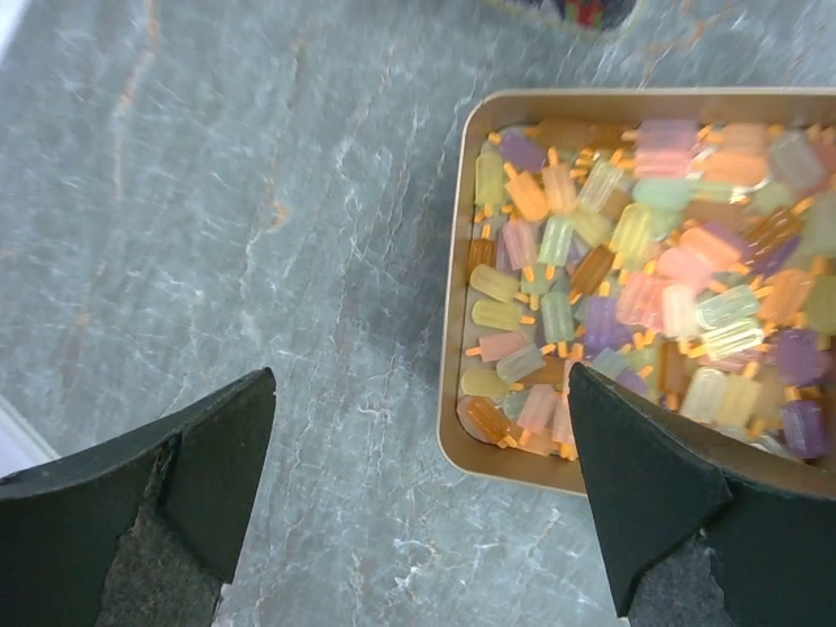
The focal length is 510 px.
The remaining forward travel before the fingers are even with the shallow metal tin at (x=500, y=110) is 16.4 cm.
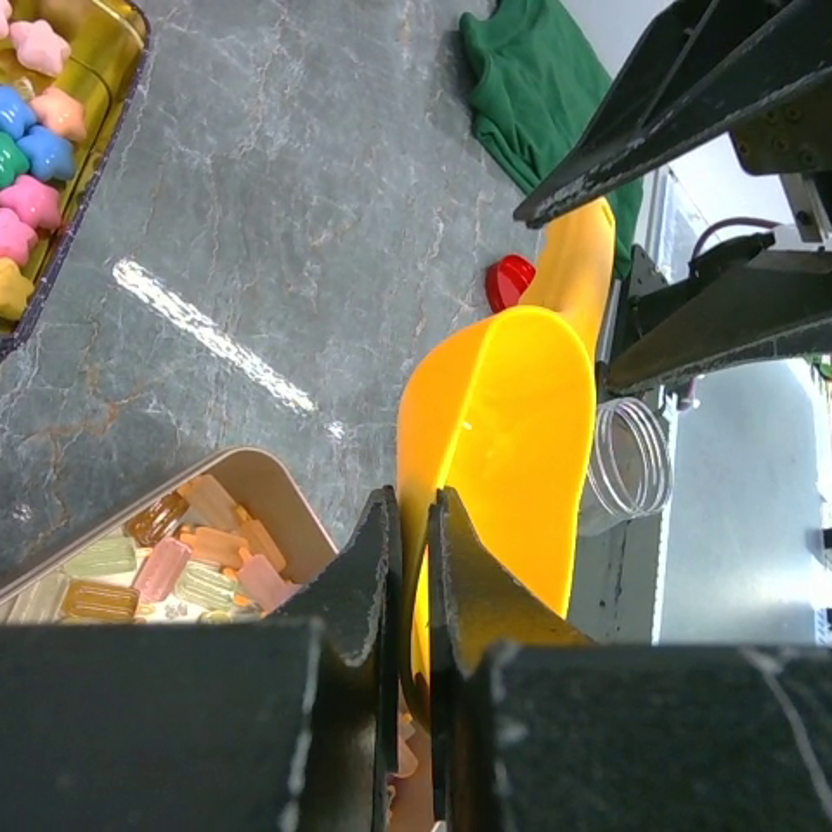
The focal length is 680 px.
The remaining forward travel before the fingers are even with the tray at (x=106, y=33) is 24.0 cm.
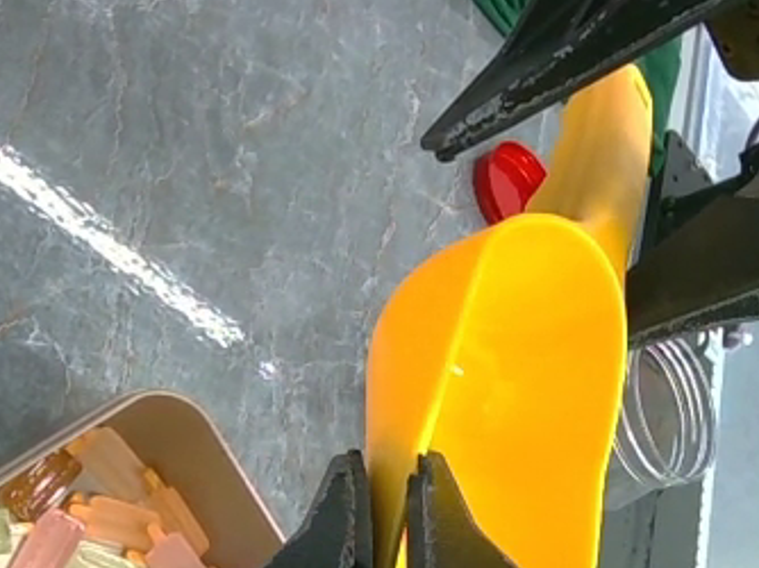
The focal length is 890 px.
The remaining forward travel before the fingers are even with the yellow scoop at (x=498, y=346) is 5.1 cm.
